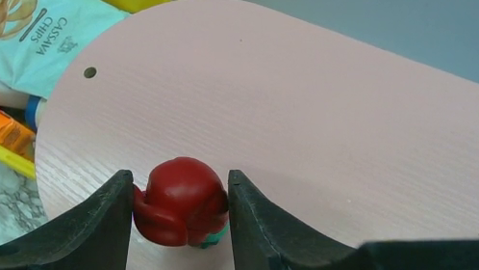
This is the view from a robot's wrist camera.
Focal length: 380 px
<question>What depth does the camera see the red toy at (181, 209) at?
(1) 13.8 centimeters
(2) 28.3 centimeters</question>
<answer>(1)</answer>
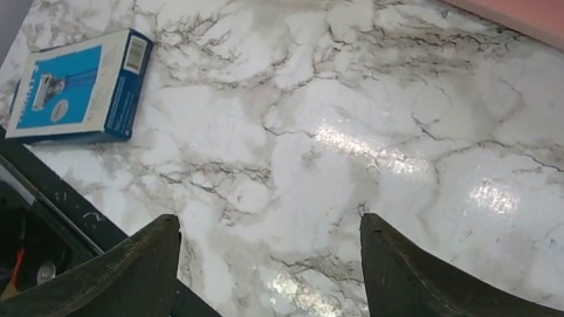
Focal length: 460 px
<question>What depth does the camera see the blue box at (82, 85) at?
(1) 49.6 centimeters
(2) 28.2 centimeters</question>
<answer>(1)</answer>
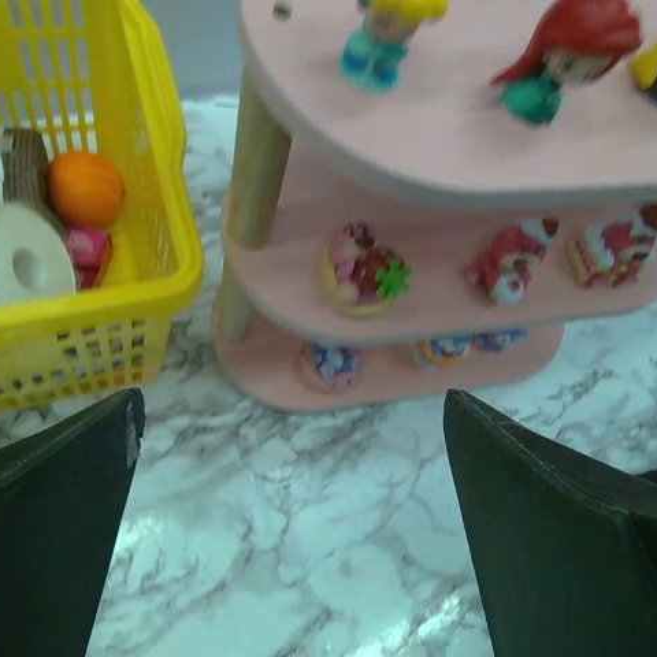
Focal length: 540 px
<question>What depth does the camera see the red toy at (504, 267) at?
(1) 60.0 centimeters
(2) 22.2 centimeters
(3) 36.5 centimeters</question>
<answer>(3)</answer>
